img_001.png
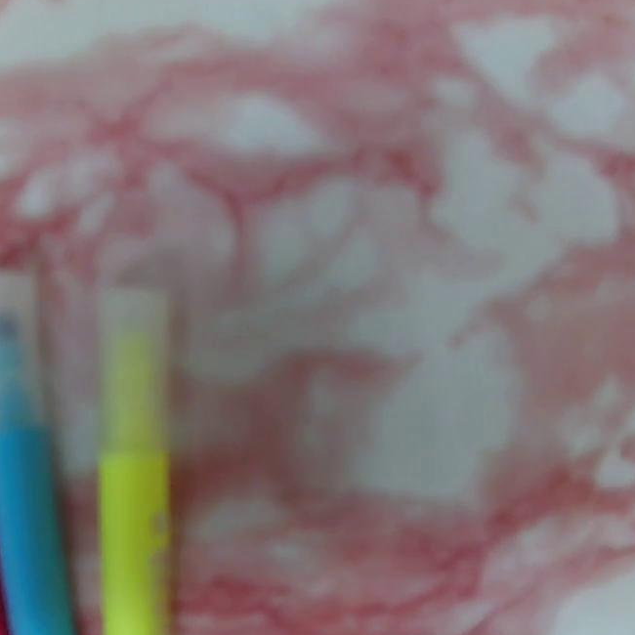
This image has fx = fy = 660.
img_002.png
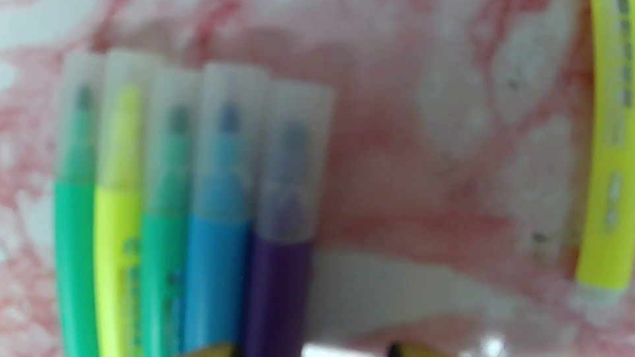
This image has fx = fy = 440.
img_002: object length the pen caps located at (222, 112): 1.5 in
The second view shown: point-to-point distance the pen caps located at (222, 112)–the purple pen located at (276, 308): 1.9 in
